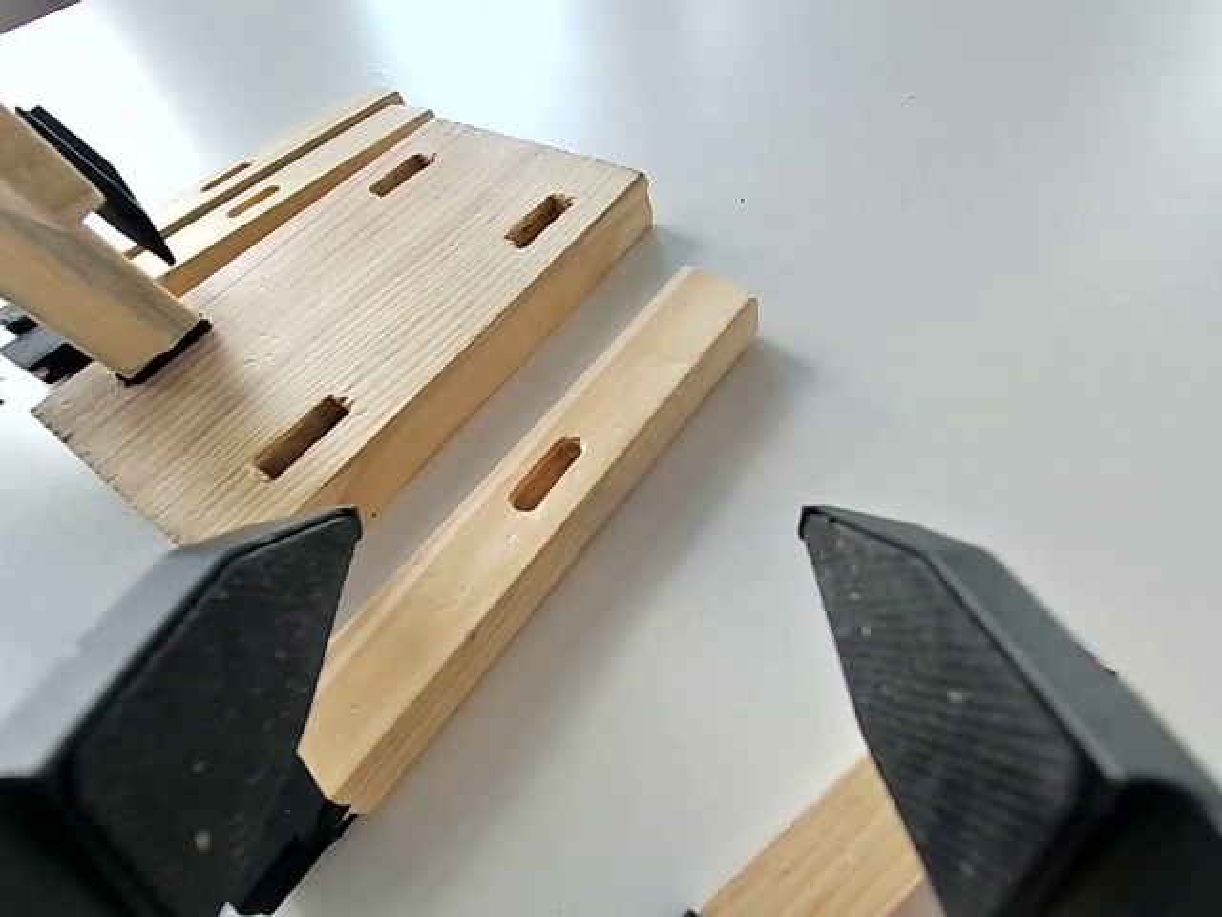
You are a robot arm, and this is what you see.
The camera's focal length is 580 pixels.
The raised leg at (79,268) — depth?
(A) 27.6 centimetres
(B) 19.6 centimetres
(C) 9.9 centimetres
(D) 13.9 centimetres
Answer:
B
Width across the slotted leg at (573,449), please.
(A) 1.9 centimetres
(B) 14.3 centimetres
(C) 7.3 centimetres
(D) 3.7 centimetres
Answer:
D
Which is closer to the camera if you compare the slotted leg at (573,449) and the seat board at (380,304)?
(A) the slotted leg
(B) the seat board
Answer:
A
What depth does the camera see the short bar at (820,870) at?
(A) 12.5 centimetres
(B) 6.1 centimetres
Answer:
A
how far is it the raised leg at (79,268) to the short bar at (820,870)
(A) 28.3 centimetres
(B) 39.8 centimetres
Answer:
A
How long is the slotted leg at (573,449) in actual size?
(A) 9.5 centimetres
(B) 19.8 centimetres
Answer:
B
